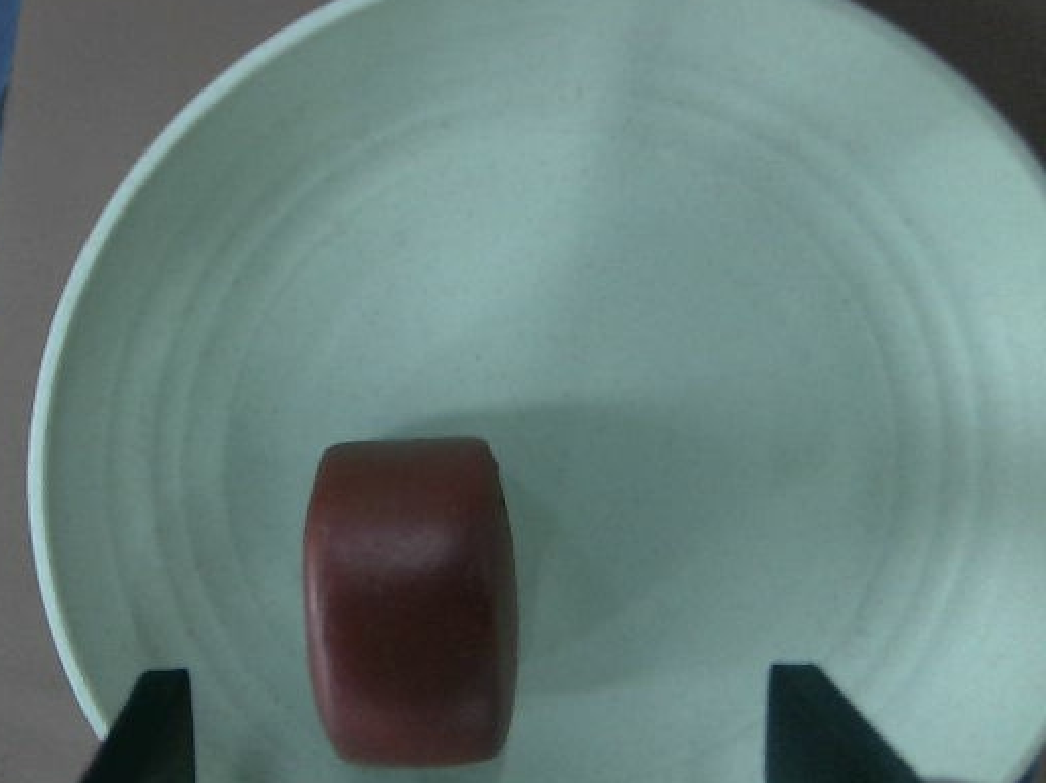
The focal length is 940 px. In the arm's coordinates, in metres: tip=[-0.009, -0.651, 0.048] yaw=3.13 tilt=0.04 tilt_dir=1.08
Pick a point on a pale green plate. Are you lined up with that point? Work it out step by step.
Pale green plate: pixel (642, 216)
Going straight down, the gripper lands at: (473, 688)
Error right in the picture: about 0.035 m
Error up in the picture: about 0.079 m
Picture right, in the arm's axes = (cos(yaw), sin(yaw)) = (cos(3.13), sin(3.13)) = (-1.000, 0.012)
Picture up, in the arm's axes = (-sin(yaw), cos(yaw)) = (-0.012, -1.000)
Move = error right * picture right + error up * picture up = 0.035 * (-1.000, 0.012) + 0.079 * (-0.012, -1.000) = (-0.036, -0.079) m
Target = tip + move = (-0.009, -0.651) + (-0.036, -0.079) = (-0.045, -0.730) m
Distance to move = sqrt((-0.036)^2 + (-0.079)^2) = 0.087 m
Lined up (within 0.02 m)? 0.087 >= 0.02, so no
